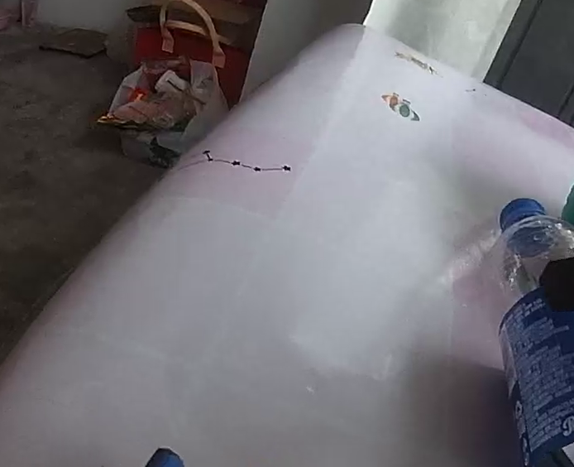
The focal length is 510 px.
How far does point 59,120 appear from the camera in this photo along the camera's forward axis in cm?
122.2

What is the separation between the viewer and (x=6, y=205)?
92.9cm

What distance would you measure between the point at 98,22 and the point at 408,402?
1968mm

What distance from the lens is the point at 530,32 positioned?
911 mm

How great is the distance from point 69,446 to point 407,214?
0.749 ft

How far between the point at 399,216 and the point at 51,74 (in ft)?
4.91

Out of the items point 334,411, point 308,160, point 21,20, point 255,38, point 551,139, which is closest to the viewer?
point 334,411

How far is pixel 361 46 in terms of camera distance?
0.58m

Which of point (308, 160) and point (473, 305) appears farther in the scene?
point (308, 160)

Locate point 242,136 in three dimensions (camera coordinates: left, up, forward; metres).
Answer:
(0.029, 0.063, 0.324)

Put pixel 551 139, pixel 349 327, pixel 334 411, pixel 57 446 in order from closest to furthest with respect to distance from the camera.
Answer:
pixel 57 446, pixel 334 411, pixel 349 327, pixel 551 139

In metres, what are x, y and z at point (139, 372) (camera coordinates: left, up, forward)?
(0.053, -0.047, 0.168)

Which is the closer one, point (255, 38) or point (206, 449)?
point (206, 449)

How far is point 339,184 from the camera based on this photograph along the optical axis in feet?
1.00

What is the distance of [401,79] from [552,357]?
1.372 feet

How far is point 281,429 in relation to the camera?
164mm

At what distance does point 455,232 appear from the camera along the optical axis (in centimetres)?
30.2

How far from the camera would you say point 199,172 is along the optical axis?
28.0cm

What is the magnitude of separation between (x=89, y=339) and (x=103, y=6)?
1889 millimetres

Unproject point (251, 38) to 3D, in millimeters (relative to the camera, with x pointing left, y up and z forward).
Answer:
(93, 459, 1129)

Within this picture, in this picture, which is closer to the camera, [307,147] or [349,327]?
[349,327]

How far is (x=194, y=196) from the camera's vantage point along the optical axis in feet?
0.85

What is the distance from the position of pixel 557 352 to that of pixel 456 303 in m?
0.09
